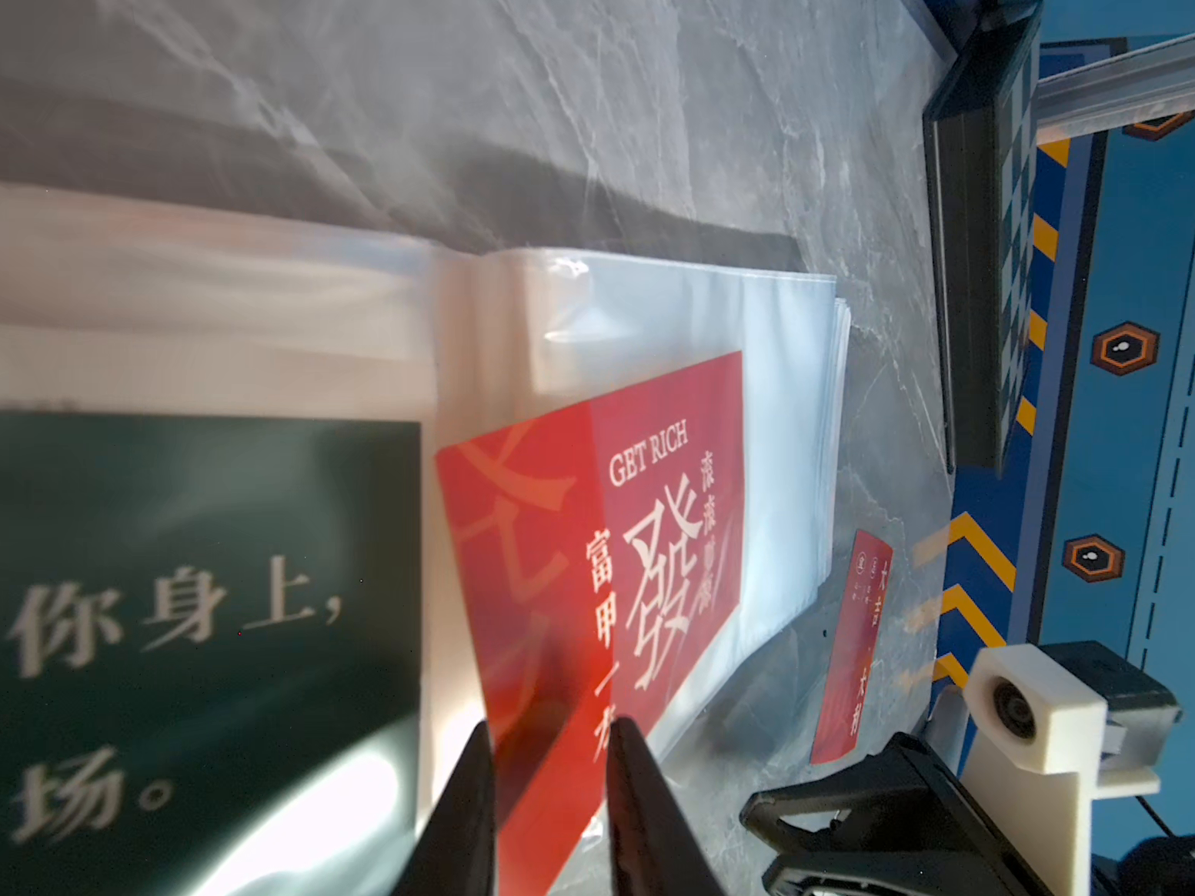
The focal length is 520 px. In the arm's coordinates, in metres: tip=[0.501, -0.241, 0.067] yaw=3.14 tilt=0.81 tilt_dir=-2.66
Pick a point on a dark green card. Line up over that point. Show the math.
Dark green card: at (131, 598)
Going straight down, the gripper lands at: (550, 739)
Offset right in the picture ≈ -0.057 m
Offset up in the picture ≈ 0.035 m
Picture right, in the arm's axes = (cos(yaw), sin(yaw)) = (cos(3.14), sin(3.14)) = (-1.000, 0.002)
Picture up, in the arm's axes = (-sin(yaw), cos(yaw)) = (-0.002, -1.000)
Move = offset right × picture right + offset up × picture up = -0.057 × (-1.000, 0.002) + 0.035 × (-0.002, -1.000) = (0.057, -0.035) m
Target = tip + move = (0.501, -0.241) + (0.057, -0.035) = (0.558, -0.276) m
Length of the move = √(0.057² + (-0.035)²) = 0.067 m
Lined up before the move (within 0.02 m)? 0.067 ≥ 0.02, so no
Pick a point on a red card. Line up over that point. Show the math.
Red card: at (865, 594)
Going straight down, the gripper lands at: (550, 739)
Offset right in the picture ≈ 0.329 m
Offset up in the picture ≈ -0.074 m, after correcting for the viewing angle (in raw pixels, the point is above the landing spot)
Picture right, in the arm's axes = (cos(yaw), sin(yaw)) = (cos(3.14), sin(3.14)) = (-1.000, 0.002)
Picture up, in the arm's axes = (-sin(yaw), cos(yaw)) = (-0.002, -1.000)
Move = offset right × picture right + offset up × picture up = 0.329 × (-1.000, 0.002) + (-0.074) × (-0.002, -1.000) = (-0.329, 0.075) m
Target = tip + move = (0.501, -0.241) + (-0.329, 0.075) = (0.172, -0.166) m
Length of the move = √((-0.329)² + 0.075²) = 0.337 m
Lined up before the move (within 0.02 m)? 0.337 ≥ 0.02, so no
